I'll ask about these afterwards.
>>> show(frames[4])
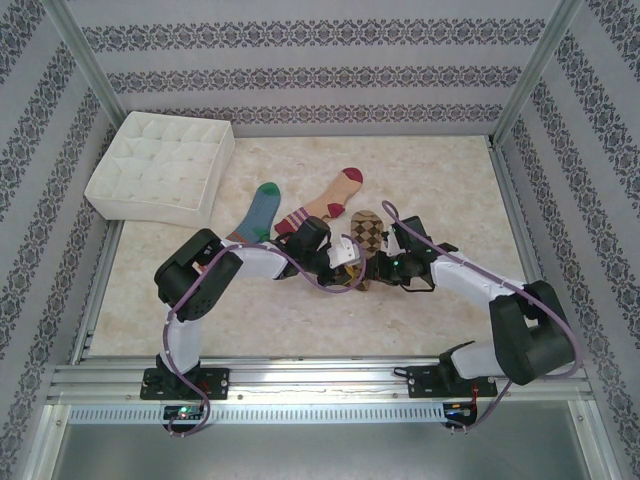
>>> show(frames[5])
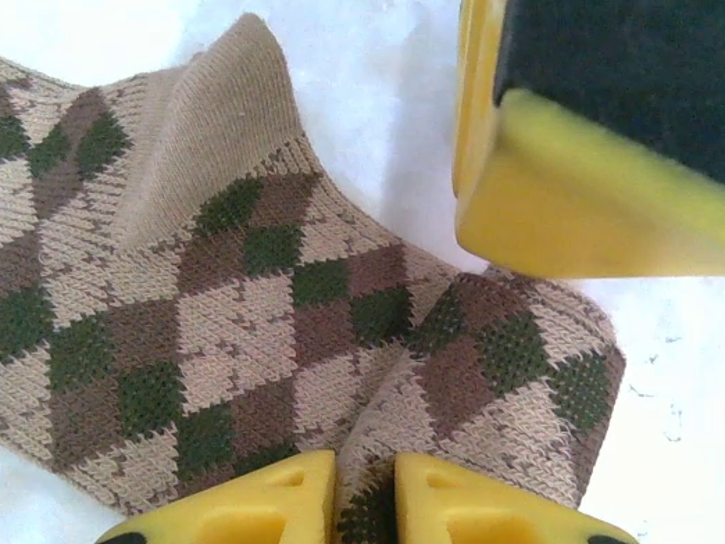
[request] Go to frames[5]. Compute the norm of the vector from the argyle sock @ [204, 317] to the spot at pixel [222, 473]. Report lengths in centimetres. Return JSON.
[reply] {"value_cm": 3.0}
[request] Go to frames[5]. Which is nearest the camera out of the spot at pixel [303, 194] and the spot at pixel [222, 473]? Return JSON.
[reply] {"value": "spot at pixel [222, 473]"}
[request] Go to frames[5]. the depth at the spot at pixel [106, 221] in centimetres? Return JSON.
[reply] {"value_cm": 11.0}
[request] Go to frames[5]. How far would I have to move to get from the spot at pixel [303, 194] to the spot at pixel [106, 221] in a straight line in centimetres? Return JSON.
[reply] {"value_cm": 4.1}
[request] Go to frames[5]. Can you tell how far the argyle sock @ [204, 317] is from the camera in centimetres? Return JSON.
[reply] {"value_cm": 10.9}
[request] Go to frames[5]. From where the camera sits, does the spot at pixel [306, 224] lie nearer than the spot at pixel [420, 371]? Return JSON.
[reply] {"value": false}
